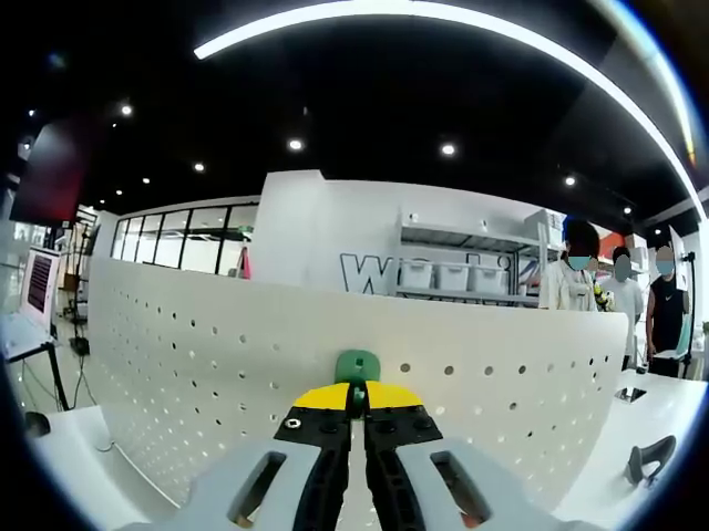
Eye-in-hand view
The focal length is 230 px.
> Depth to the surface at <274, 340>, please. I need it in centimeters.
The surface at <274, 340> sits about 13.4 cm away.
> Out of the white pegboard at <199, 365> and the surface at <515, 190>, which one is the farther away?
The surface at <515, 190> is further.
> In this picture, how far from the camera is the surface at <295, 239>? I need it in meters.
I'd estimate 2.566 m.
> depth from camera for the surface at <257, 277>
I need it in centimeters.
The depth is 251.5 cm.
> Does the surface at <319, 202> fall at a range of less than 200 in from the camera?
Yes
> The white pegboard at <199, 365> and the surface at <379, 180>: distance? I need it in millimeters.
Roughly 2877 mm in a straight line.
